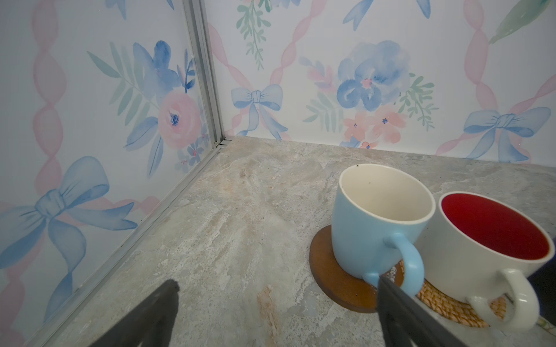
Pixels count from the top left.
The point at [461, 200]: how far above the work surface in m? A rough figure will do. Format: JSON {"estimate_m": 0.08}
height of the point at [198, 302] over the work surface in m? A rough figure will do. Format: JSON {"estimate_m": 0.00}
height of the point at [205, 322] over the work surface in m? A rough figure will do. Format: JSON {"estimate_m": 0.00}
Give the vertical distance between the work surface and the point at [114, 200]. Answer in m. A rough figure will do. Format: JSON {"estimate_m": 0.02}
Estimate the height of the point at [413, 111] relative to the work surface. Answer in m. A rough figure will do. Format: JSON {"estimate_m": 0.08}
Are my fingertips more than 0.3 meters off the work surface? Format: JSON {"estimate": false}
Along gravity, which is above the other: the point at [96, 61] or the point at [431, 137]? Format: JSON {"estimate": "point at [96, 61]"}
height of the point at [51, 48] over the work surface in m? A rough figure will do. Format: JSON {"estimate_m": 0.22}
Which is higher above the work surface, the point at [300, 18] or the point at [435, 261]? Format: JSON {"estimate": "point at [300, 18]"}
